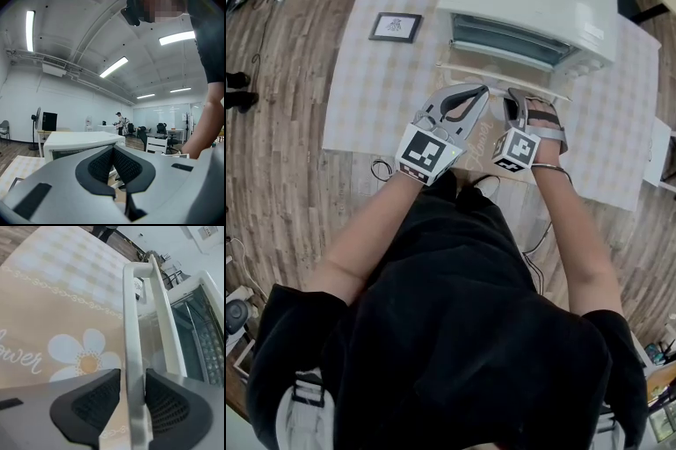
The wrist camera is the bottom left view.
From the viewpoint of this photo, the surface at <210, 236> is 5.4 ft away.
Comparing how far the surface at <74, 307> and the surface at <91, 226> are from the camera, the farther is the surface at <91, 226>.
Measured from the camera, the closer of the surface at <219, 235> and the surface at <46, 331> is the surface at <46, 331>.
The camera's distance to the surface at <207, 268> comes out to 7.1 ft.
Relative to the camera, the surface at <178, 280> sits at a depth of 8.5 ft.
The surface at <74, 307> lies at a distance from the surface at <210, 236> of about 13.2 ft.
